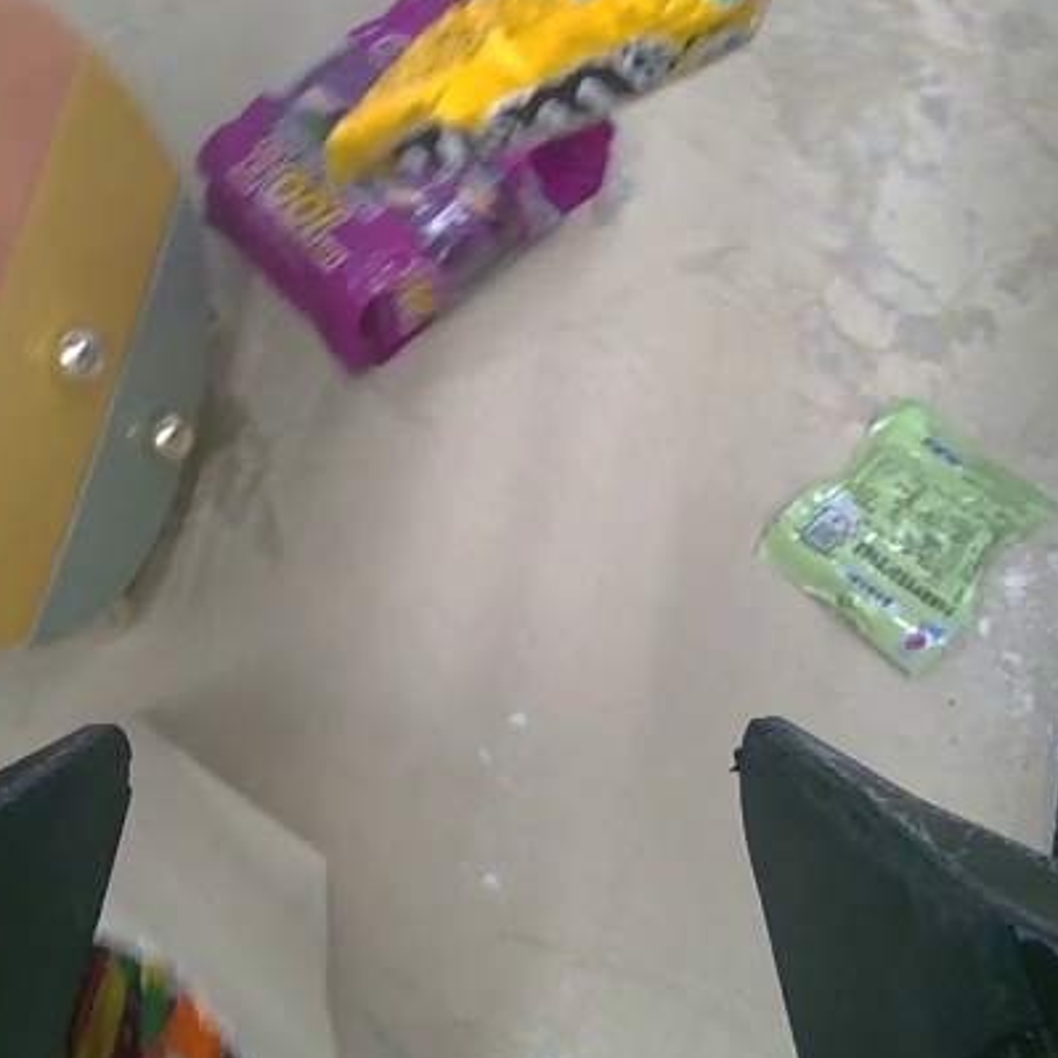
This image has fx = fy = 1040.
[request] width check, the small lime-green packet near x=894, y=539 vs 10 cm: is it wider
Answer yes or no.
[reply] no
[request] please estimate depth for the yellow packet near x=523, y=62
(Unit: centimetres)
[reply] 22.3
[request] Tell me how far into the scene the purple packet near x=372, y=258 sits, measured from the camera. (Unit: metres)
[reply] 0.471
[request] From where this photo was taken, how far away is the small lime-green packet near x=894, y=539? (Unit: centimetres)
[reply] 45.5
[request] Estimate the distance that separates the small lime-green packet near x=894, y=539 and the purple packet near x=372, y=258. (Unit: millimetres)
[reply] 266
